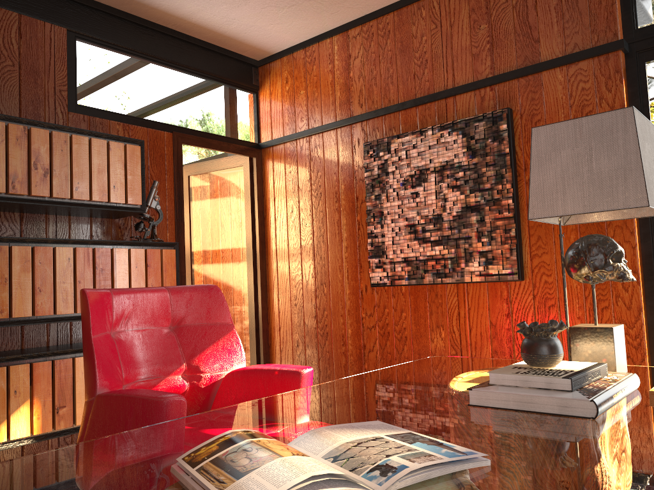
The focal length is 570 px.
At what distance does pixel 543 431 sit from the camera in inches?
42.0

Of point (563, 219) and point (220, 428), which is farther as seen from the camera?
point (563, 219)

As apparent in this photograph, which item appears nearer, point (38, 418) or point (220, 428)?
point (220, 428)

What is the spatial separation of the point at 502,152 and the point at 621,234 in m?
0.68

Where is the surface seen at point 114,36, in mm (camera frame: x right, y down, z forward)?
(-1224, -1205, 3264)

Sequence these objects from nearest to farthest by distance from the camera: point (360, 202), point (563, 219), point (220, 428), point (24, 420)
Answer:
point (220, 428)
point (563, 219)
point (24, 420)
point (360, 202)

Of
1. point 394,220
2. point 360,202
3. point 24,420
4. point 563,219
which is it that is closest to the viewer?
point 563,219

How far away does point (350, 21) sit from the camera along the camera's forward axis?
3554 millimetres

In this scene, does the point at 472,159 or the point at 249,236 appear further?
the point at 249,236

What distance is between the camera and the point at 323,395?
4.98 feet

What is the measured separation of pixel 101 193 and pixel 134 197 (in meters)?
0.18

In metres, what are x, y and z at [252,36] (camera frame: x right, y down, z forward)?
(-0.49, -1.37, 3.71)

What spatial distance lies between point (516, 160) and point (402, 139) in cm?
66

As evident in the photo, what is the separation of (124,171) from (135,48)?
90cm

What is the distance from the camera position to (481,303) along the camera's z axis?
2958mm

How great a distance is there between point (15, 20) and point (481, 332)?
2.86m

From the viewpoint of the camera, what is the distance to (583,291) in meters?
2.63

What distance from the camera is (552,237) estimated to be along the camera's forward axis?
2732 millimetres

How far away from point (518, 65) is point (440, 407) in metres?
2.14

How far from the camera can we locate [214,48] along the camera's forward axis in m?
3.80

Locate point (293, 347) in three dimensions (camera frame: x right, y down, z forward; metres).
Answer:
(-0.23, 0.69, 3.83)

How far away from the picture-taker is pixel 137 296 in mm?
2072

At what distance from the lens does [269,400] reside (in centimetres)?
148
